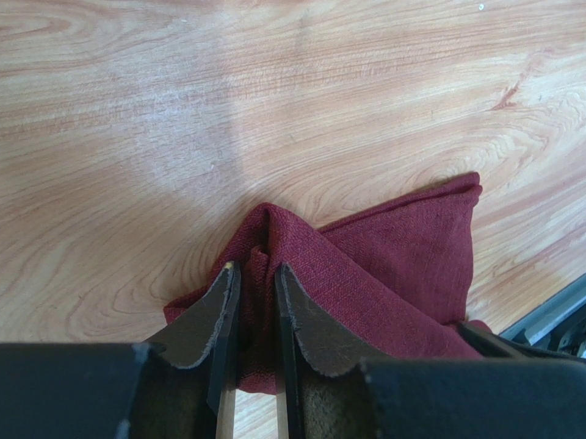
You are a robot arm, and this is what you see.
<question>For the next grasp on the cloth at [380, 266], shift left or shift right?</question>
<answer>Right</answer>
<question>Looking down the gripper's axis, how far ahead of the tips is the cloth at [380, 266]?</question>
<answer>About 3.6 cm</answer>
